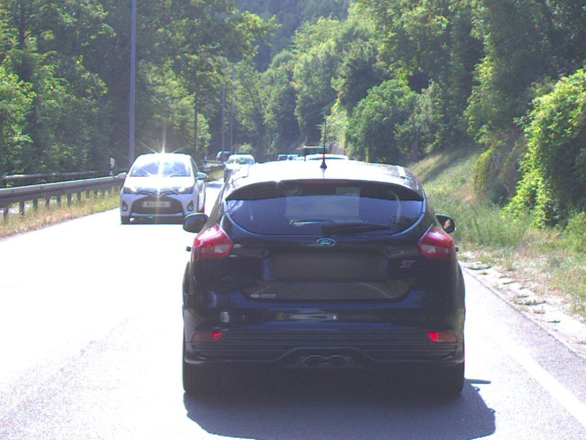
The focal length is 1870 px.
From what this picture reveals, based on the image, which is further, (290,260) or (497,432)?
(290,260)

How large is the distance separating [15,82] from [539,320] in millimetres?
39332

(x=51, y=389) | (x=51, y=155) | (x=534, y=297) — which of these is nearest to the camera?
(x=51, y=389)

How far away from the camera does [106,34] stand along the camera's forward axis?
251ft

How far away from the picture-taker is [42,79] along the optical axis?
6481 cm

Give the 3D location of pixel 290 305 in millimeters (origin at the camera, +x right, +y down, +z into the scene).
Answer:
(-13, 499, 11077)

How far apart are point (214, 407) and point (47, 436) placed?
152 centimetres

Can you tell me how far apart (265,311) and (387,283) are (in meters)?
0.74

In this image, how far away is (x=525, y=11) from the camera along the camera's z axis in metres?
49.7

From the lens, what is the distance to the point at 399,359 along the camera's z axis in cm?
1097

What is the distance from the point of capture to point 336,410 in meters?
11.2

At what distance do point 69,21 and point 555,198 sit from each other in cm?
4399

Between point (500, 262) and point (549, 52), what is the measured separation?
2334 cm

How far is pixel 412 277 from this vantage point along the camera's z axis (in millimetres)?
11119

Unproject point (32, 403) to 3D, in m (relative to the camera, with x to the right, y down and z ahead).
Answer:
(-1.60, 1.12, 11.58)

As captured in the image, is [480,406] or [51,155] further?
[51,155]

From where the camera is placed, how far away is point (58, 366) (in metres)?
13.5

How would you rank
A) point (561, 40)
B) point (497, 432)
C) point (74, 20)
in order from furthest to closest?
point (74, 20) > point (561, 40) > point (497, 432)

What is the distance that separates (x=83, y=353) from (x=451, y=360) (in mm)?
4123

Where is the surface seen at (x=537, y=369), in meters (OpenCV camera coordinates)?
(1.74, 1.05, 13.31)

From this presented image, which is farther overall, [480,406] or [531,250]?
[531,250]

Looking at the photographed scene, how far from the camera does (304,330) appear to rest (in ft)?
36.0

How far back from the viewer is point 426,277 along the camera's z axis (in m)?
11.2
